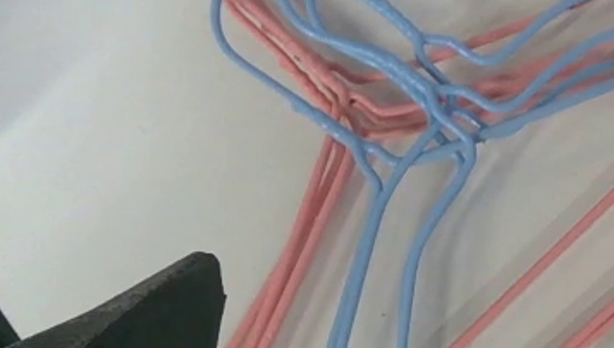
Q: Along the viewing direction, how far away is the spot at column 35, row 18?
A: About 37.0 centimetres
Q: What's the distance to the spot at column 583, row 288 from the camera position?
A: About 26.7 centimetres
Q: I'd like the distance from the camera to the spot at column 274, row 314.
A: About 30.1 centimetres
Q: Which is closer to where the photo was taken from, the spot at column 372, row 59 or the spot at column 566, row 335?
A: The spot at column 566, row 335
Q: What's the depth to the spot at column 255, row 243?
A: About 31.2 centimetres
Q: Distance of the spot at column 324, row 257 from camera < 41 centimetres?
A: Yep
